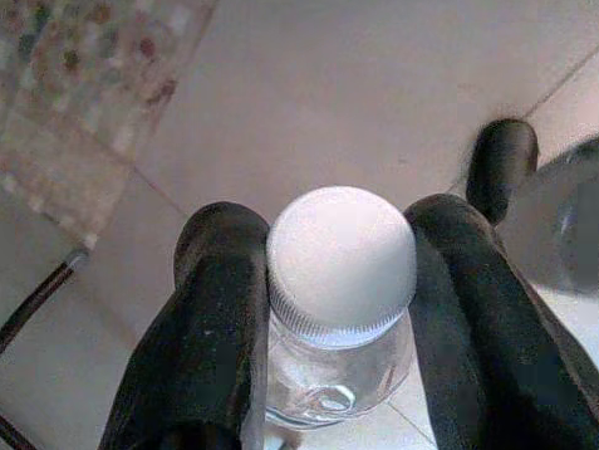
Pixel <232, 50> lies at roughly 63.6 cm from the camera.
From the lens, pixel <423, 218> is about 9.2 cm away.
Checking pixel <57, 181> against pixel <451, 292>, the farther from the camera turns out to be pixel <57, 181>.
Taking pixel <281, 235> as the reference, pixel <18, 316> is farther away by 62.8 cm.
